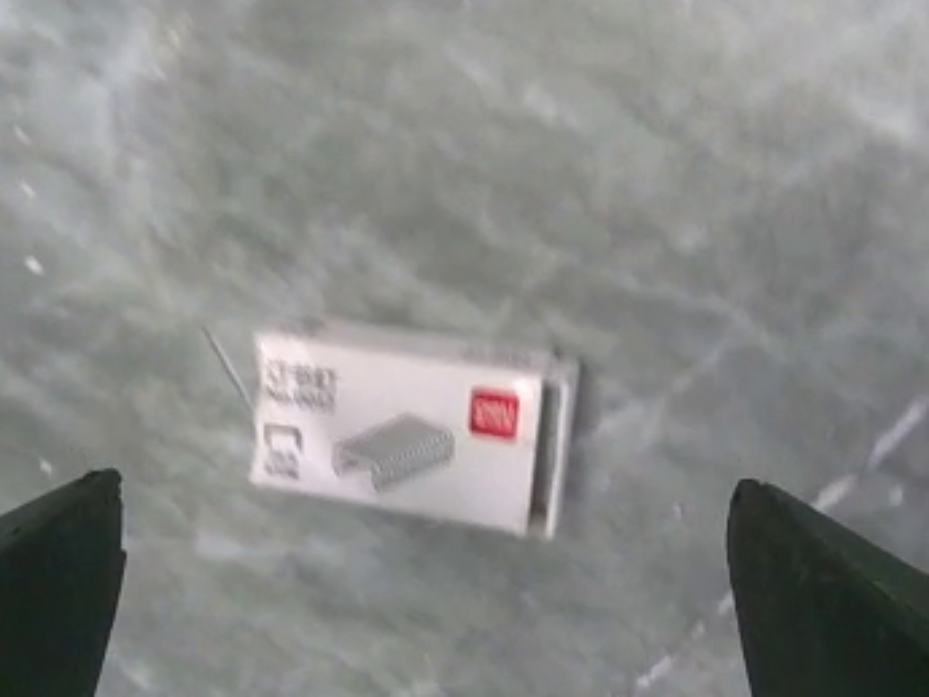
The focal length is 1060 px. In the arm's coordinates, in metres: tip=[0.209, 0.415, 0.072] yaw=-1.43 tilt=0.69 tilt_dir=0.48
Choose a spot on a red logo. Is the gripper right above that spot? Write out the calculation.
Red logo: pixel (488, 407)
Going straight down, the gripper lands at: (488, 425)
Offset right in the image ~ 0.000 m
Offset up in the image ~ 0.003 m
Image right, in the arm's axes = (cos(yaw), sin(yaw)) = (cos(-1.43), sin(-1.43)) = (0.140, -0.990)
Image up, in the arm's axes = (-sin(yaw), cos(yaw)) = (0.990, 0.140)
Move = offset right * image right + offset up * image up = 0.000 * (0.140, -0.990) + 0.003 * (0.990, 0.140) = (0.003, 0.000) m
Target = tip + move = (0.209, 0.415) + (0.003, 0.000) = (0.212, 0.415) m
Distance to move = sqrt(0.003**2 + 0.000**2) = 0.003 m
Lined up (within 0.02 m)? 0.003 < 0.02, so yes
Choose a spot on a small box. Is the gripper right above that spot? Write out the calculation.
Small box: pixel (399, 421)
Going straight down, the gripper lands at: (488, 425)
Offset right in the image ~ -0.016 m
Offset up in the image ~ -0.001 m
Image right, in the arm's axes = (cos(yaw), sin(yaw)) = (cos(-1.43), sin(-1.43)) = (0.140, -0.990)
Image up, in the arm's axes = (-sin(yaw), cos(yaw)) = (0.990, 0.140)
Move = offset right * image right + offset up * image up = -0.016 * (0.140, -0.990) + (-0.001) * (0.990, 0.140) = (-0.003, 0.016) m
Target = tip + move = (0.209, 0.415) + (-0.003, 0.016) = (0.206, 0.431) m
Distance to move = sqrt((-0.003)**2 + 0.016**2) = 0.016 m
Lined up (within 0.02 m)? 0.016 < 0.02, so yes
